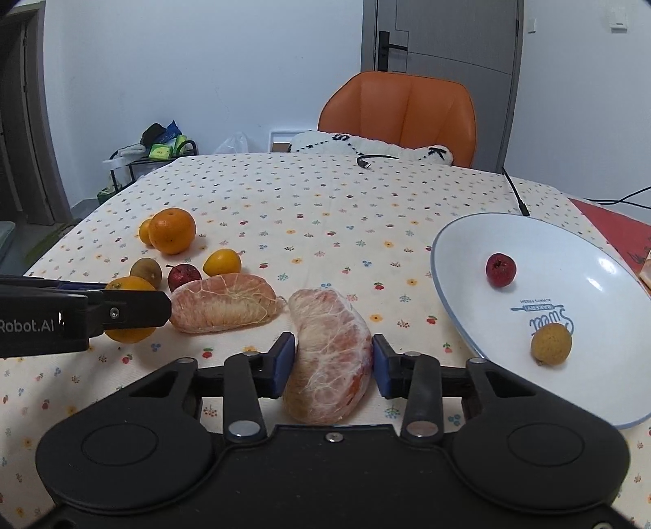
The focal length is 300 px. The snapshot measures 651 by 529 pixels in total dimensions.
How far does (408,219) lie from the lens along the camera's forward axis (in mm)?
299

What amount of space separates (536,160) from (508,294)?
4.617ft

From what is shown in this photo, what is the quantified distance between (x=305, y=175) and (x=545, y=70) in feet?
4.763

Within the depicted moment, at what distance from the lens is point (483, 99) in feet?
4.472

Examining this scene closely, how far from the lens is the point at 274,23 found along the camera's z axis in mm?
1235

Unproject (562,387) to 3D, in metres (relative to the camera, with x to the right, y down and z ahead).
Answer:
(0.140, 0.073, 0.136)

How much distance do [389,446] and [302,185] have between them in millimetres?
350

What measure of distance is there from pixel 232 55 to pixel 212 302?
5.823 ft

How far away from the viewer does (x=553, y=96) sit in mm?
950

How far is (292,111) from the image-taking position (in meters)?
1.547

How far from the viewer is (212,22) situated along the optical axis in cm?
121.3

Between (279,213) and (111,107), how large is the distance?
2243 millimetres

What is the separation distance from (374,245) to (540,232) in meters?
0.158

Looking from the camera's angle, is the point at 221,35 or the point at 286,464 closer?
the point at 286,464

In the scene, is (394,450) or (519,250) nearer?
(394,450)

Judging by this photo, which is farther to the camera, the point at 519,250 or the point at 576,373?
the point at 519,250

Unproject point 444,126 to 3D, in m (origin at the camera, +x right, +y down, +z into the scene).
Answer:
(0.309, -0.398, 0.745)

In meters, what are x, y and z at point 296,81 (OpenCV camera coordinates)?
(-0.210, -1.032, 1.439)

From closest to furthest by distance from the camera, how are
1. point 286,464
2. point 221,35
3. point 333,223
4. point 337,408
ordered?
point 286,464 < point 337,408 < point 333,223 < point 221,35

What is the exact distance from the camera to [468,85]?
133.2 centimetres

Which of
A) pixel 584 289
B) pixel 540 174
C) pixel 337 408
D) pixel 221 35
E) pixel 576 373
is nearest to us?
pixel 337 408

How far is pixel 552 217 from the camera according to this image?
1.119ft

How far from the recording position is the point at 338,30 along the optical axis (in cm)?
124.7
